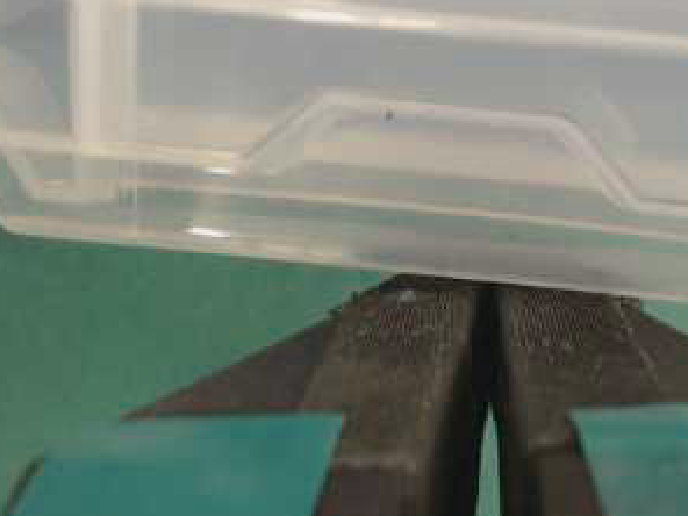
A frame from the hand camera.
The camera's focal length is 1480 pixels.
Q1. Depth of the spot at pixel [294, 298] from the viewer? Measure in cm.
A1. It's about 31.2 cm away.

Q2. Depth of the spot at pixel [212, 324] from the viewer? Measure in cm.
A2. It's about 31.7 cm away.

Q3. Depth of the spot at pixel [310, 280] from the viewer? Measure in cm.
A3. It's about 31.0 cm away.

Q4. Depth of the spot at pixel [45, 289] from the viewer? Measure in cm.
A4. It's about 32.2 cm away.

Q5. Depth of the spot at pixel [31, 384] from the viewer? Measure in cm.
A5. It's about 32.9 cm away.

